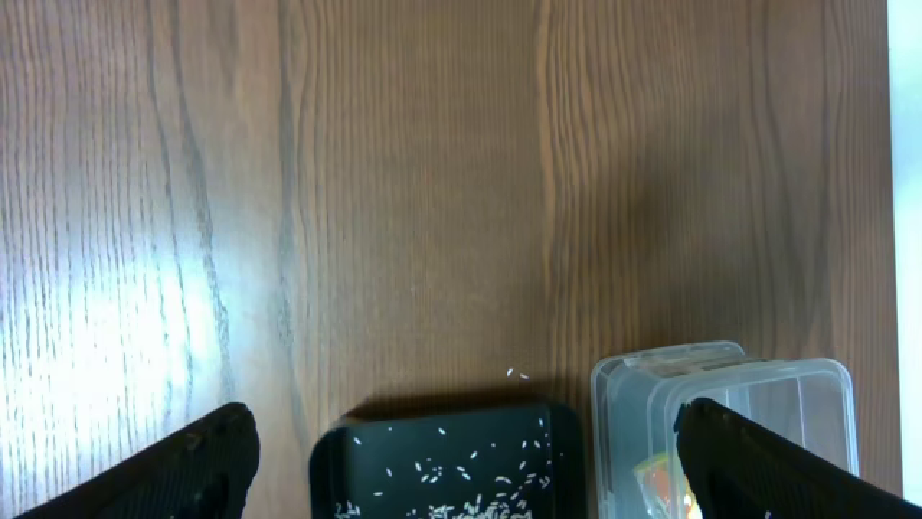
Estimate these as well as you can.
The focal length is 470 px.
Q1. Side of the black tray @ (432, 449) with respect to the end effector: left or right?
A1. Left

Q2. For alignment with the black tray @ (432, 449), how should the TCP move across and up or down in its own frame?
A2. Left by 0.9in, down by 8.1in

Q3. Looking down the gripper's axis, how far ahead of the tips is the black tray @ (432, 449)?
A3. 7.1in

